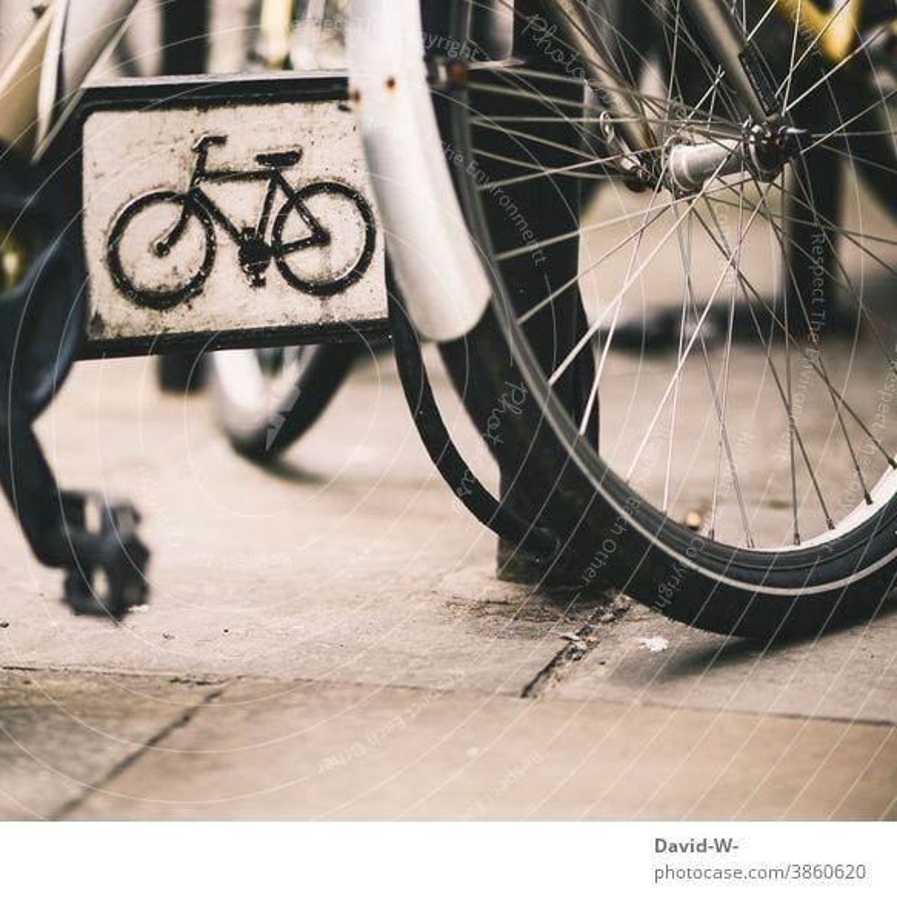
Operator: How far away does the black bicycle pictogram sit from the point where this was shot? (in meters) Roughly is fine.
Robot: 1.6
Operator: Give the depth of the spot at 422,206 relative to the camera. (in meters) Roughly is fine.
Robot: 1.6
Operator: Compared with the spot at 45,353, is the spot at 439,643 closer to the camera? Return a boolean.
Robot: false
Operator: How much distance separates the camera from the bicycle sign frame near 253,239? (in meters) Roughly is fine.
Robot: 1.6
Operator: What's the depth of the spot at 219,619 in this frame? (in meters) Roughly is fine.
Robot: 1.8
